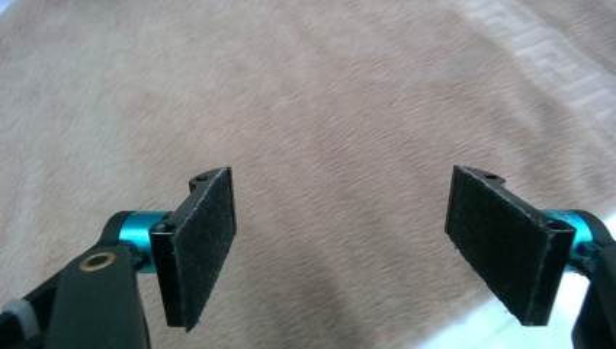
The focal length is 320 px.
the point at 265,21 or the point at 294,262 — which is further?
the point at 265,21

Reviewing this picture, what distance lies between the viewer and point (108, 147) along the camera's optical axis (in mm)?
188

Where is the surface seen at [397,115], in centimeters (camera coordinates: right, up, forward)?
(5.2, 3.4, 18.4)

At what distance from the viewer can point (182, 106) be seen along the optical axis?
0.20 metres

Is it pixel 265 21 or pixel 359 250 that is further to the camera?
pixel 265 21

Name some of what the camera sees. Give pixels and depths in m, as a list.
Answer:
- towel [291, 87]: 0.200 m

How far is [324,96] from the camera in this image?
0.19 meters

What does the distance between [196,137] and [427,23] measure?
0.573 ft

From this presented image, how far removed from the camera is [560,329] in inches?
5.01

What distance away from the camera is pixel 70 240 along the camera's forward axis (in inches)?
6.34

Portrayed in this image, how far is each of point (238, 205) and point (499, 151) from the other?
0.14 m

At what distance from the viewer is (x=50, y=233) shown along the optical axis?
164 mm

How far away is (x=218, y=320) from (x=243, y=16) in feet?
0.69

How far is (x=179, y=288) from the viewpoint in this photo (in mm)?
66

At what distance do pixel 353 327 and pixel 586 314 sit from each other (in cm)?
8.8

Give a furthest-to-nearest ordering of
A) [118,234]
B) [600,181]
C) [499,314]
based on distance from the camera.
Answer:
[600,181]
[499,314]
[118,234]

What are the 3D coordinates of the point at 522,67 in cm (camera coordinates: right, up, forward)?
(13.4, 6.6, 19.5)

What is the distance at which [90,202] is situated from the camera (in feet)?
0.56
